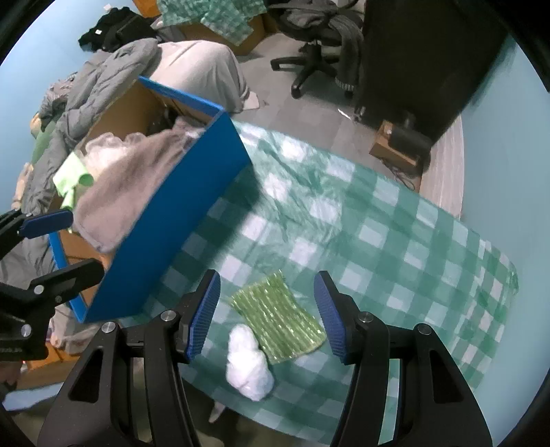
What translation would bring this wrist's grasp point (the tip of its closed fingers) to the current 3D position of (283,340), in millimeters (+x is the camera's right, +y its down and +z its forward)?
(19, 98, 88)

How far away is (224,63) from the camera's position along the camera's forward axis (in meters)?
0.86

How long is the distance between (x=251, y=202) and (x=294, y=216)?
58mm

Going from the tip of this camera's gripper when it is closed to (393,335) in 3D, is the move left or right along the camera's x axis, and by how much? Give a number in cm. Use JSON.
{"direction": "right", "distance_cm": 5.1}

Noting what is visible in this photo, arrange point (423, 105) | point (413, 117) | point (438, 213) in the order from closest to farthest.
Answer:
point (438, 213) < point (423, 105) < point (413, 117)

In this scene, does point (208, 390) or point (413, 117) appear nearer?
point (208, 390)

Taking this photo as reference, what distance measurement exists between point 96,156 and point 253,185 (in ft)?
0.76

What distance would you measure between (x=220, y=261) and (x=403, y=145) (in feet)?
3.19

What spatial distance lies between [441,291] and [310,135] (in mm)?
1003

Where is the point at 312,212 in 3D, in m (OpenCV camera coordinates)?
(0.057, -0.013, 0.256)

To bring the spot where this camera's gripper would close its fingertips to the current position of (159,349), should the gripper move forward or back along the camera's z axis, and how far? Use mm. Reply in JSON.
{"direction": "back", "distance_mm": 73}

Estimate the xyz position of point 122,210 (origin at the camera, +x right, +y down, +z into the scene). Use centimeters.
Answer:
(-14.9, -1.3, 18.5)

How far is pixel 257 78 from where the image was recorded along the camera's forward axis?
1.20 m

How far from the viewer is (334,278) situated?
0.771 feet

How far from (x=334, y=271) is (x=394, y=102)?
3.058 ft

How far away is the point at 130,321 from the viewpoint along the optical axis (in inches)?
10.46

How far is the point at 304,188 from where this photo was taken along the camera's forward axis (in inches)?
10.40

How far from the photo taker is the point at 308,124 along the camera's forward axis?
105.4cm

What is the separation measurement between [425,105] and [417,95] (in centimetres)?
6.0

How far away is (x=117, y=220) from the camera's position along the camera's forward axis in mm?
176

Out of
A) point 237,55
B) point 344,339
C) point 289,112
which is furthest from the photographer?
point 237,55

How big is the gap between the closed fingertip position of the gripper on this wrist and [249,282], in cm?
12.9

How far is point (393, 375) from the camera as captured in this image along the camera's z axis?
18.8 cm

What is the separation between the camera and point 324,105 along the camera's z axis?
1068 mm

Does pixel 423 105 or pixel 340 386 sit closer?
pixel 340 386

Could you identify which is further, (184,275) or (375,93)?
(375,93)

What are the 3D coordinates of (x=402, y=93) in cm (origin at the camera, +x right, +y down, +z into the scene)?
(58.5, -55.6, 64.1)
